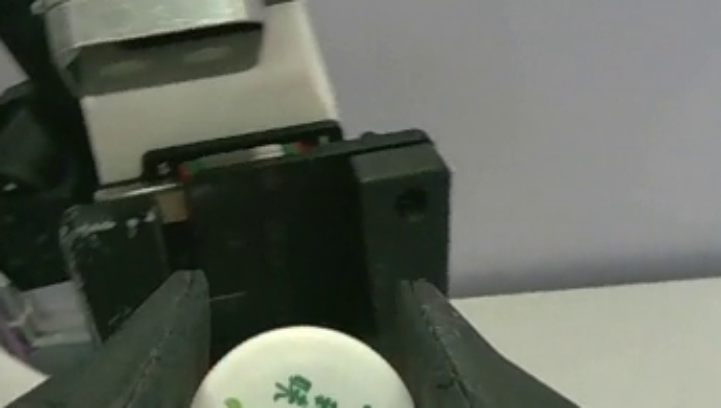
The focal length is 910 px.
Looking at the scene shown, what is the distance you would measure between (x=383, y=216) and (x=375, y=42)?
0.454 m

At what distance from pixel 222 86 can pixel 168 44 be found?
1.10 inches

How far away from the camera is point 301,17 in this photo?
0.665 feet

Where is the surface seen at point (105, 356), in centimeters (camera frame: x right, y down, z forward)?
(-3.0, 1.8, 10.6)

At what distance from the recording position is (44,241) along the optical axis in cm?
33.0

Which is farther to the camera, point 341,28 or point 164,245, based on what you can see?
point 341,28

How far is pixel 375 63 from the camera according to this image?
65.7 centimetres

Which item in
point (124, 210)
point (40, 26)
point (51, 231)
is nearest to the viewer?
point (124, 210)

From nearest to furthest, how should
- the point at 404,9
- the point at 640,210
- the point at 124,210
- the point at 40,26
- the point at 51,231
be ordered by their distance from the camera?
1. the point at 124,210
2. the point at 40,26
3. the point at 51,231
4. the point at 404,9
5. the point at 640,210

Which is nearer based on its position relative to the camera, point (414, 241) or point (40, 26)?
point (414, 241)

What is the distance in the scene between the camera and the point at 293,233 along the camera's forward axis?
21.8 centimetres

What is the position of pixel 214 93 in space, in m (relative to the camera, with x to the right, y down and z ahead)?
(-0.034, -0.026, 0.209)

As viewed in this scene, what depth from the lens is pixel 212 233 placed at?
8.33 inches

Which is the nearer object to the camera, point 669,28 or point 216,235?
point 216,235

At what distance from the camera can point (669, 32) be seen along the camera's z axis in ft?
2.102

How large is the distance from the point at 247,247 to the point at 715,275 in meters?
0.688

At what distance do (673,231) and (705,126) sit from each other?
11.2 cm

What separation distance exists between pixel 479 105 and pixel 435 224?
0.481m

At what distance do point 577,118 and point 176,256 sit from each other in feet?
1.735

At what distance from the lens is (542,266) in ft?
2.647

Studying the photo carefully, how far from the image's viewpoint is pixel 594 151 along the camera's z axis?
71.5cm

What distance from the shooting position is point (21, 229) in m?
0.328

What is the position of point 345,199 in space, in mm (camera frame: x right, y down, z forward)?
(-4, -1, 216)
